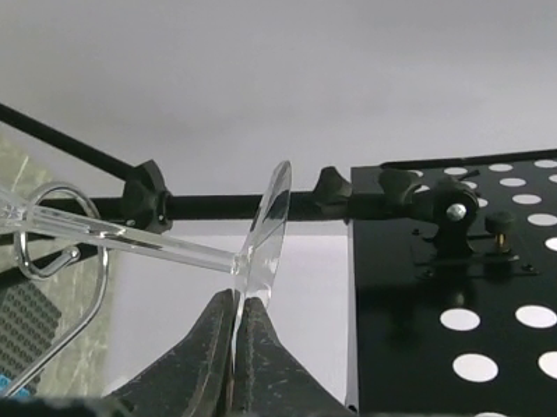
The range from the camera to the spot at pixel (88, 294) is 90.0 cm.
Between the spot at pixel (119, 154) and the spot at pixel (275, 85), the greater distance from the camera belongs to the spot at pixel (119, 154).
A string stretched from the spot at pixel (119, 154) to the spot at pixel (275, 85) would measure 26.2 cm.
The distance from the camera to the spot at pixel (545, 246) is 39.1 cm.
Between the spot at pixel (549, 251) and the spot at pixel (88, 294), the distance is 73.3 cm.
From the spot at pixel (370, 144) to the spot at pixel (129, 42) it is 32.7 cm.
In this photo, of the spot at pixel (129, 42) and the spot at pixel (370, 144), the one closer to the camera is the spot at pixel (129, 42).
